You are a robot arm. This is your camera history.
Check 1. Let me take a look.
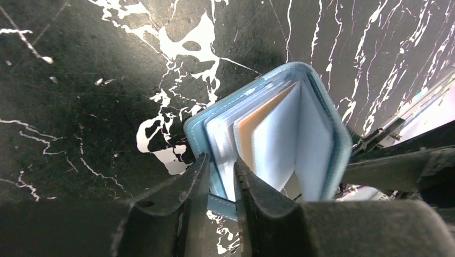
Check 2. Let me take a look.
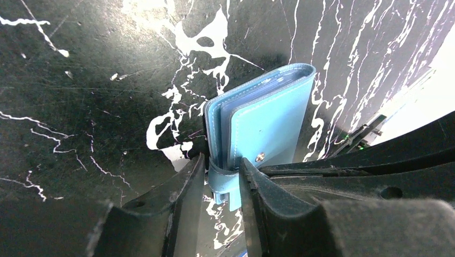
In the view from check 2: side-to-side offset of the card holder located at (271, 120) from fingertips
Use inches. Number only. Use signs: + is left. -1.3
